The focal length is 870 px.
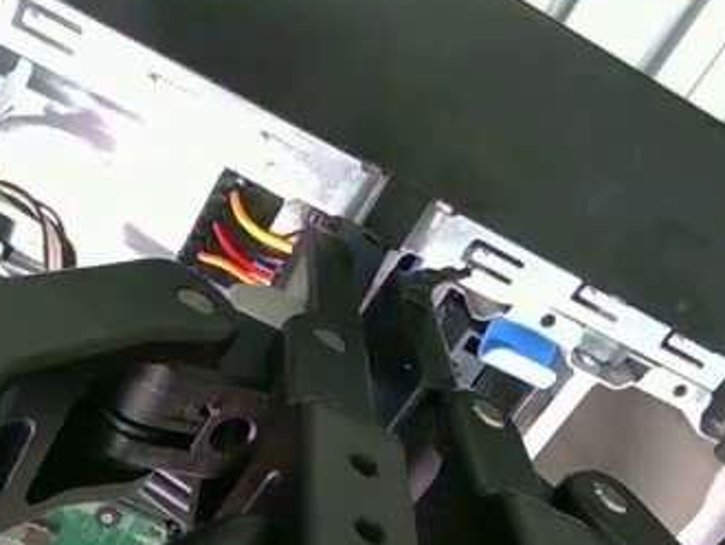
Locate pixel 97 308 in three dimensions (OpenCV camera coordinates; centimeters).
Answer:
(-3.2, 0.4, 10.2)

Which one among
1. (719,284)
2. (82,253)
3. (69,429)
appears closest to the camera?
(69,429)

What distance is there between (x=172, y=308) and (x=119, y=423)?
0.053 feet

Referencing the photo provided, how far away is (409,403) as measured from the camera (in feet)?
0.461

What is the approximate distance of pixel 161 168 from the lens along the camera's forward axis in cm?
33.1

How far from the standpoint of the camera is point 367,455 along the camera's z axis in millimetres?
94

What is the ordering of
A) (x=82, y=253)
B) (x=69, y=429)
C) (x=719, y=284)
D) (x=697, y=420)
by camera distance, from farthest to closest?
(x=82, y=253) > (x=697, y=420) > (x=719, y=284) > (x=69, y=429)

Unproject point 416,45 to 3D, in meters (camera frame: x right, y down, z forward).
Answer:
(0.009, -0.037, 0.149)

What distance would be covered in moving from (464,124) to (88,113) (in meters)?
0.208

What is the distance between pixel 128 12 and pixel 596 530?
108mm

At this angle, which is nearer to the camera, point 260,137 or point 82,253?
point 260,137

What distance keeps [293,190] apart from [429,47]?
35mm

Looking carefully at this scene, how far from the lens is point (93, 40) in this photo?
0.148 m

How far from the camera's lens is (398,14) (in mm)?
147

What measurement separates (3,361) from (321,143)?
8.5 cm

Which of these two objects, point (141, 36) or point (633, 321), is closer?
point (141, 36)

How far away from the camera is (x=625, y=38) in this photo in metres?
0.322

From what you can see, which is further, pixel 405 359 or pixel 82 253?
pixel 82 253

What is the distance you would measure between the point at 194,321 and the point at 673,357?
0.109m

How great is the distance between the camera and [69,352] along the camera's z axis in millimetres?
91

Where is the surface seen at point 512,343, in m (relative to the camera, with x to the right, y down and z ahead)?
(0.031, 0.015, 0.186)

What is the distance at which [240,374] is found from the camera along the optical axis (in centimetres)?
11.6

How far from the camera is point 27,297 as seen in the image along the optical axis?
0.096 meters
